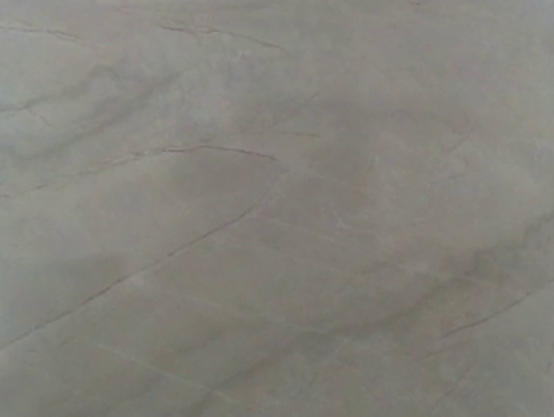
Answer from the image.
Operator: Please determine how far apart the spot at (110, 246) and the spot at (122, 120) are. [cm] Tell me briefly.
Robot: Just about 5 centimetres.
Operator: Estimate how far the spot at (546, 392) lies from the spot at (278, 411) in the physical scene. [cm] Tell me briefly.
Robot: roughly 7 centimetres
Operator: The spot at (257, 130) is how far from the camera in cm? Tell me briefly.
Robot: I'd estimate 22 centimetres.
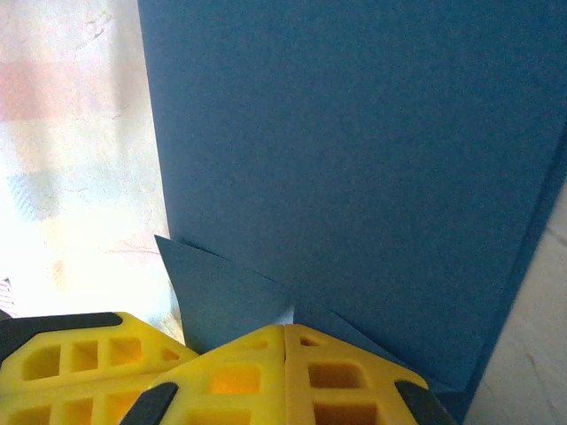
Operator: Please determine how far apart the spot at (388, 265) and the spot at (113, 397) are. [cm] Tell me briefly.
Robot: Just about 10 centimetres.
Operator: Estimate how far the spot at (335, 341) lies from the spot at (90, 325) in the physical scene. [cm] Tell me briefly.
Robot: roughly 9 centimetres
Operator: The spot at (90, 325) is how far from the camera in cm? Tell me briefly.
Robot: I'd estimate 12 centimetres.
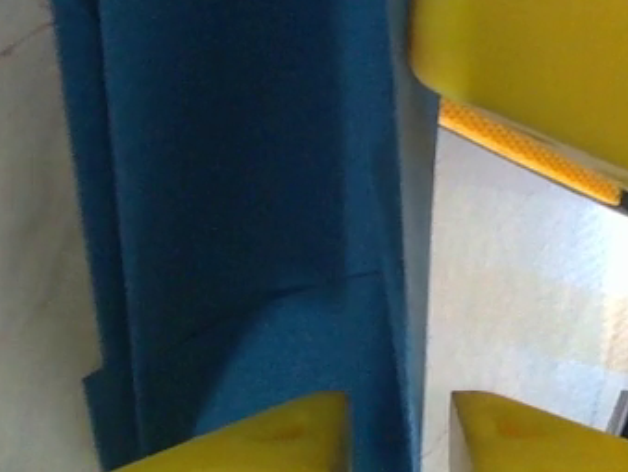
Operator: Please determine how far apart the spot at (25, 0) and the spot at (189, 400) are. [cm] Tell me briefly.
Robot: Just about 5 centimetres.
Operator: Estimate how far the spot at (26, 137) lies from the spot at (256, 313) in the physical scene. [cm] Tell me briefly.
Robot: roughly 4 centimetres
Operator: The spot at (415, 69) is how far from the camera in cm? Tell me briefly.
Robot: I'd estimate 7 centimetres.
